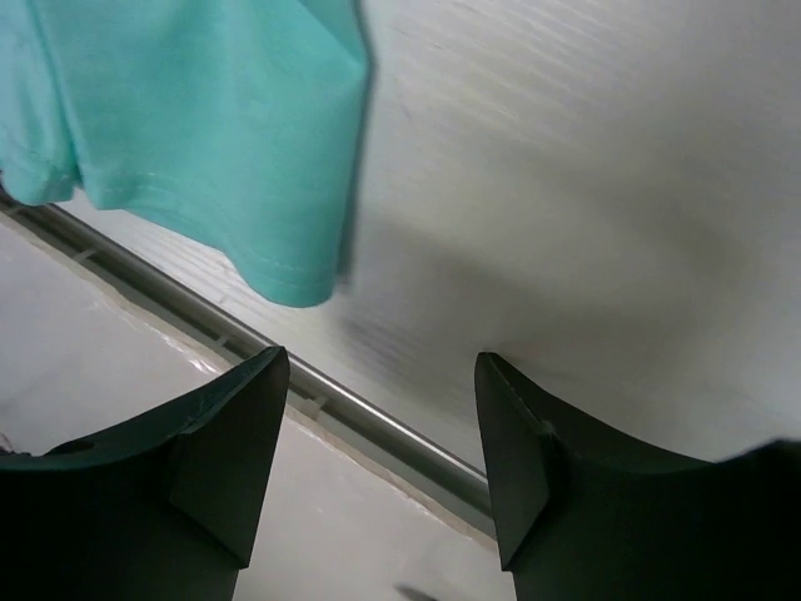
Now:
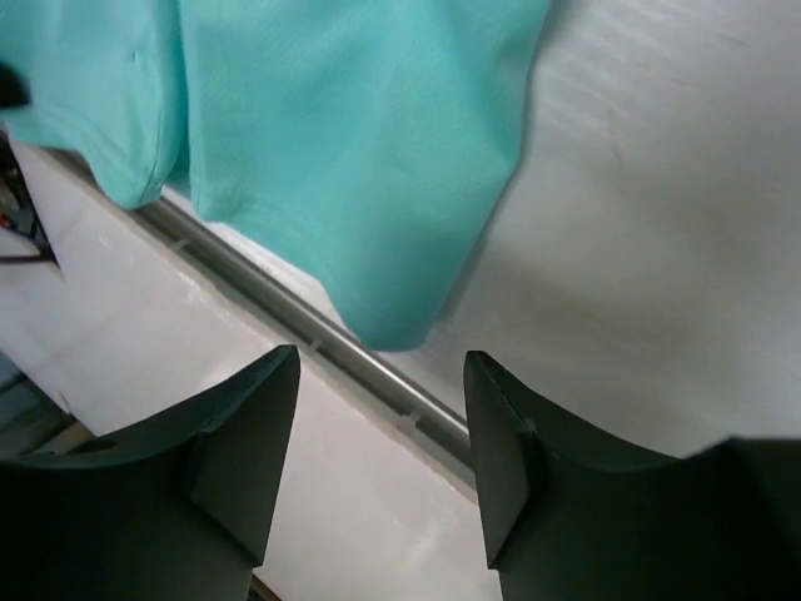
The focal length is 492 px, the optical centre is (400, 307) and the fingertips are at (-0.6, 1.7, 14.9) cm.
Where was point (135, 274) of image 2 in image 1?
[45, 290]
